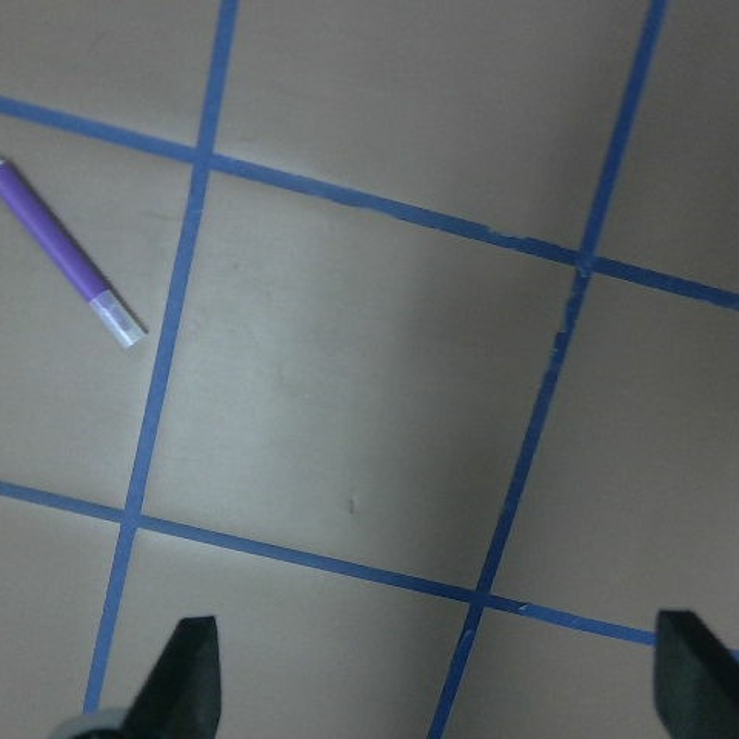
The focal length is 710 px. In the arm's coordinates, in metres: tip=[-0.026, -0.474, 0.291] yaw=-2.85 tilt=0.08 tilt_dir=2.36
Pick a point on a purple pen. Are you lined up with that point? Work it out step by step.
Purple pen: at (0, 173)
Going straight down, the gripper lands at: (381, 376)
Offset right in the image: about -0.221 m
Offset up in the image: about 0.129 m
Image right, in the arm's axes = (cos(yaw), sin(yaw)) = (cos(-2.85), sin(-2.85)) = (-0.958, -0.287)
Image up, in the arm's axes = (-sin(yaw), cos(yaw)) = (0.287, -0.958)
Move = offset right * image right + offset up * image up = -0.221 * (-0.958, -0.287) + 0.129 * (0.287, -0.958) = (0.249, -0.060) m
Goal = tip + move = (-0.026, -0.474) + (0.249, -0.060) = (0.223, -0.534) m
Length of the move = sqrt(0.249^2 + (-0.060)^2) = 0.256 m
Lined up (within 0.02 m)? 0.256 >= 0.02, so no
